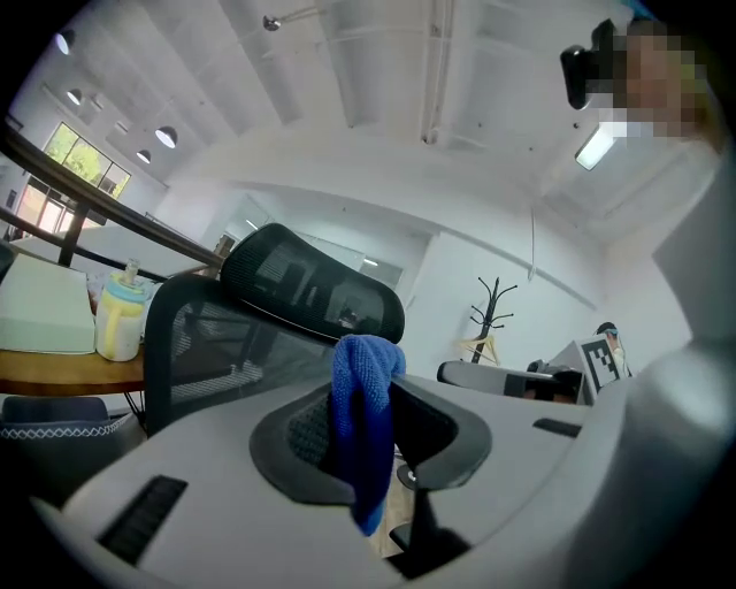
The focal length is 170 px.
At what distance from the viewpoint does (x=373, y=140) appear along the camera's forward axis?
1.922 m

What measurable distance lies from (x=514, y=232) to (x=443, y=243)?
2.706 ft

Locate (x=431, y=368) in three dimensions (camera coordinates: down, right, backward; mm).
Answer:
(644, 544, -1320)

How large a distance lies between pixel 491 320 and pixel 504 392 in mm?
1328

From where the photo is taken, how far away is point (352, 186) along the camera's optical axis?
5.805 ft

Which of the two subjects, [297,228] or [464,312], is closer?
[464,312]

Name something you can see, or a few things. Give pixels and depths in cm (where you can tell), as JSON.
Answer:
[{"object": "cloth", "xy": [362, 426]}, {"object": "headrest", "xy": [309, 288], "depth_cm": 31.8}]

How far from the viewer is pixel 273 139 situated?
228.5 centimetres

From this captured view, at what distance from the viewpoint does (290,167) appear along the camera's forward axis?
2.004 m

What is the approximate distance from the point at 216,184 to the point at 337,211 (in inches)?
100.10

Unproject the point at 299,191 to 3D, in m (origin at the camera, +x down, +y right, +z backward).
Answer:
(-1.270, -0.845, -1.960)

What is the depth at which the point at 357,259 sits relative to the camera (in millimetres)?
3704

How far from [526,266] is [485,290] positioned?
0.576 meters

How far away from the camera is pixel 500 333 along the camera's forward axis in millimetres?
1305

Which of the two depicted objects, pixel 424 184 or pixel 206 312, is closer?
pixel 206 312

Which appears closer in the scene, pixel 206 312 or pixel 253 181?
pixel 206 312

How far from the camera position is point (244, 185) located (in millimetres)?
2245

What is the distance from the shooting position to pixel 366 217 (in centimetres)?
361.3
